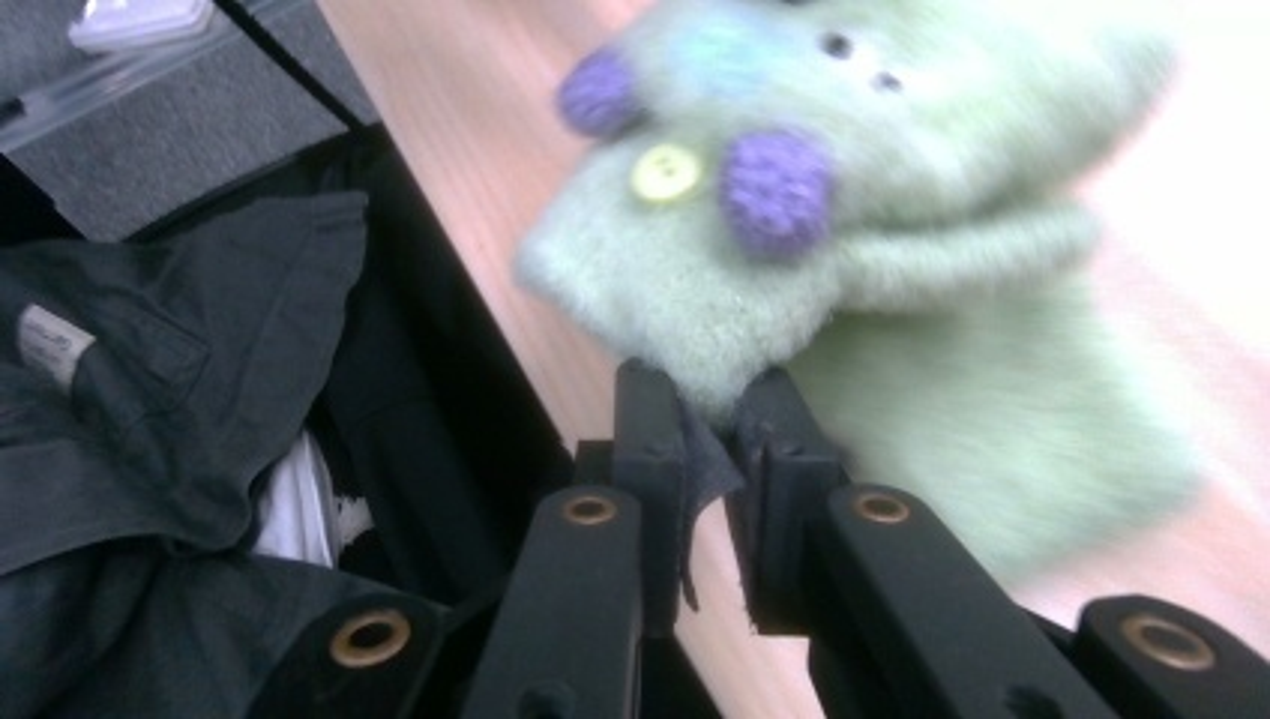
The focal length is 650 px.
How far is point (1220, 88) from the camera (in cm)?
16.2
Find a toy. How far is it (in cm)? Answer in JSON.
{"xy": [813, 217], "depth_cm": 8.1}
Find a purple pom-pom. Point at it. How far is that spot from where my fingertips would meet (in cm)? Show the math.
Where the fingertips would meet: at (685, 397), depth ≈ 11.2 cm
Purple pom-pom: at (777, 178), depth ≈ 8.1 cm
Forward = object depth - fingertip depth = 8.1 - 11.2 = -3.1 cm
Right of the fingertips ≈ 0.9 cm
Down from the fingertips ≈ -2.9 cm
Straight-line distance = √(forward² + right² + down²) = √((-3.1)² + 0.9² + (-2.9)²) = 4.3 cm
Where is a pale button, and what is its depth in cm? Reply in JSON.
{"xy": [669, 169], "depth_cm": 9.1}
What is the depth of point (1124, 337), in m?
0.141
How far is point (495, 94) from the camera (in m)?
0.182
